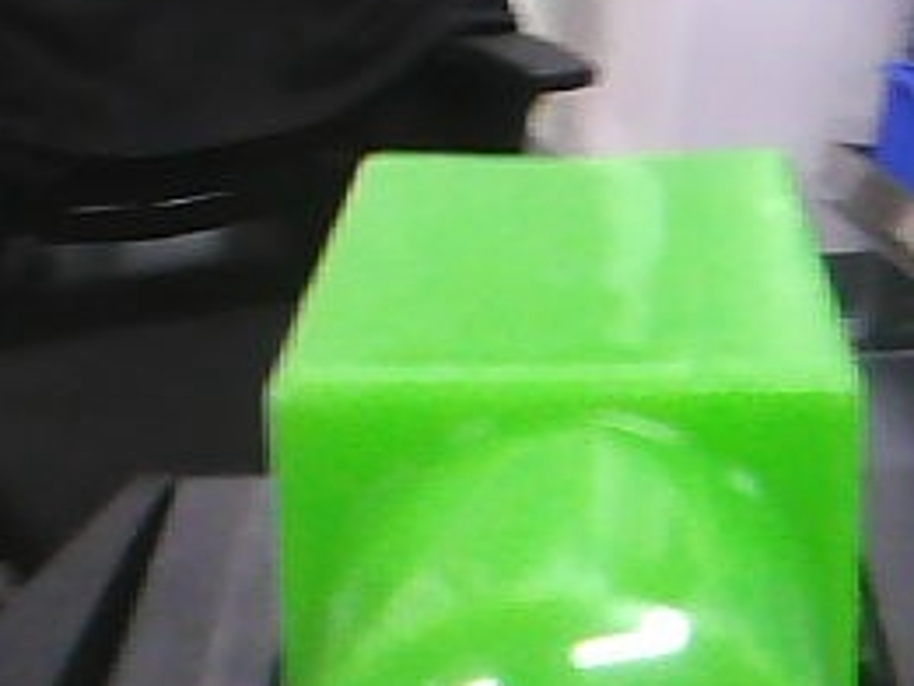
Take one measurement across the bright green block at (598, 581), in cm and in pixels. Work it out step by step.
True size ≈ 2.9 cm
Endpoints: (281, 581), (859, 581)
Apparent size = 859 − 281 = 578 px
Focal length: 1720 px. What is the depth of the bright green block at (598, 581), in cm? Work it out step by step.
Depth = focal length × true size / apparent size = 1720 × 2.9 / 578 = 8.6 cm
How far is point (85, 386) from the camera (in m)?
1.518
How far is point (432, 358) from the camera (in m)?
0.089
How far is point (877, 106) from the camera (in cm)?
250.4
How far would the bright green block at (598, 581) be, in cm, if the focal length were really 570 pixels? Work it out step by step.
Depth = focal length × true size / apparent size = 570 × 2.9 / 578 = 2.9 cm
